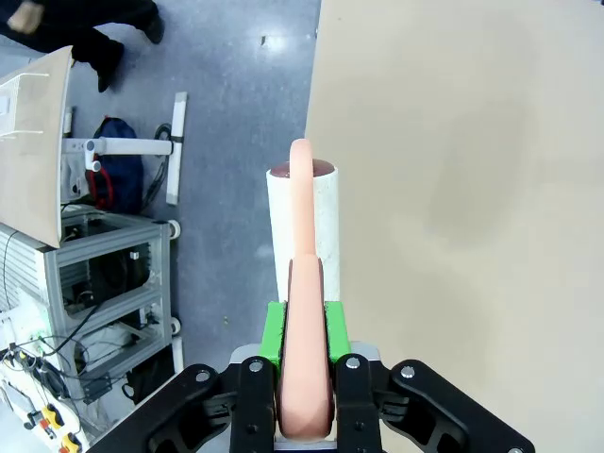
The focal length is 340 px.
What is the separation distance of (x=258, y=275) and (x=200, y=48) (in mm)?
1027

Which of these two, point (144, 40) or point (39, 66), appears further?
point (144, 40)

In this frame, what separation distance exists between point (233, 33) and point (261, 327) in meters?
1.264

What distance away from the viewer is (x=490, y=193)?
0.298 m

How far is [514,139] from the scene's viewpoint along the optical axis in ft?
0.920

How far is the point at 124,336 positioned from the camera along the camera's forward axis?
1540 millimetres

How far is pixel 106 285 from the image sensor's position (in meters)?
1.427

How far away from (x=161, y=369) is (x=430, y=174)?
1.642 meters

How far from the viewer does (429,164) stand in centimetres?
31.4

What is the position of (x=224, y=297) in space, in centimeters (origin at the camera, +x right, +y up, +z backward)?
(-34.0, -29.2, -147.3)

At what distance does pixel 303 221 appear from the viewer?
6.45 inches

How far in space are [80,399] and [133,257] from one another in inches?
25.02

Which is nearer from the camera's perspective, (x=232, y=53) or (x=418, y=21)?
(x=418, y=21)

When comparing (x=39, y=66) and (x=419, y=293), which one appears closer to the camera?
(x=419, y=293)

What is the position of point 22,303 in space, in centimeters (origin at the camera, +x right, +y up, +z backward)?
(-103.4, -26.5, -95.0)

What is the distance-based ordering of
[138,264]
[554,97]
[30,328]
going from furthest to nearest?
[138,264], [30,328], [554,97]

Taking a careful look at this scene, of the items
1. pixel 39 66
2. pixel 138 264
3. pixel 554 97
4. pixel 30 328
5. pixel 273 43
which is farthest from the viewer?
pixel 138 264

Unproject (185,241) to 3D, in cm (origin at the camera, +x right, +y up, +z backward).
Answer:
(-52.3, -4.2, -149.3)

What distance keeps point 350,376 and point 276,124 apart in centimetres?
125.9

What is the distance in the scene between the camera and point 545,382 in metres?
0.299

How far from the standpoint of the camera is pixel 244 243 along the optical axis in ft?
4.566

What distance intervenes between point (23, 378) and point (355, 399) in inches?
67.64

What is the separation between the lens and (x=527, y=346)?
304mm
